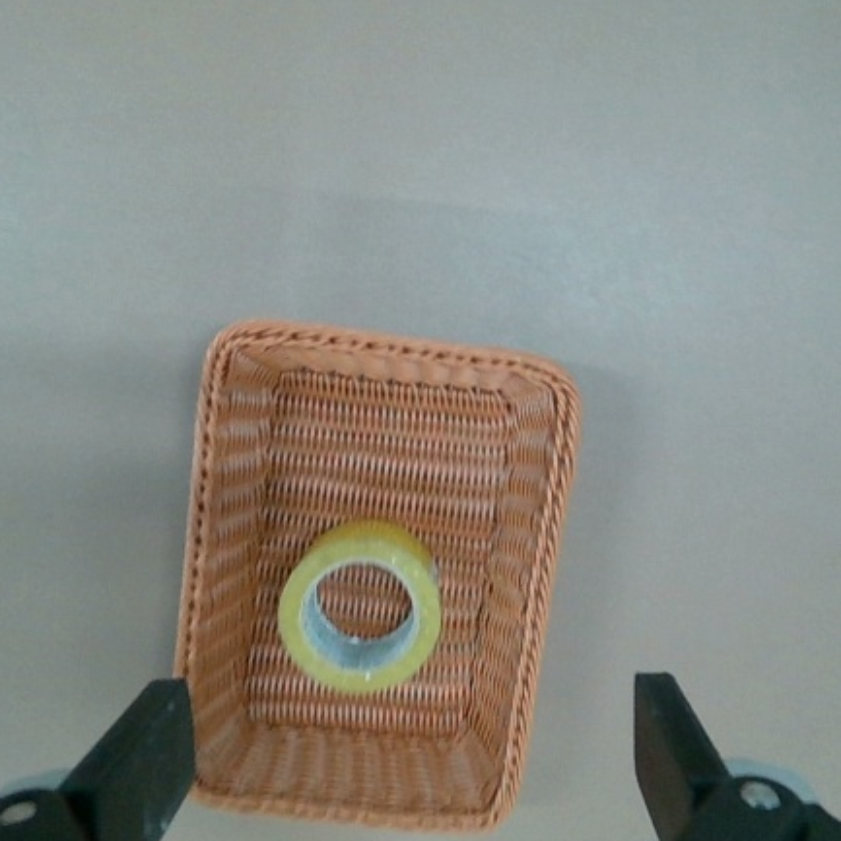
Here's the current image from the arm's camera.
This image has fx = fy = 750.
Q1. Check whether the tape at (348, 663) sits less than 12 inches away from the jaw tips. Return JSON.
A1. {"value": false}

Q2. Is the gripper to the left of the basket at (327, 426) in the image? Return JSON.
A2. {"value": false}

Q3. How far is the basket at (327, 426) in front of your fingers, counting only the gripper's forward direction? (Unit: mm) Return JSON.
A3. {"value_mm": 377}

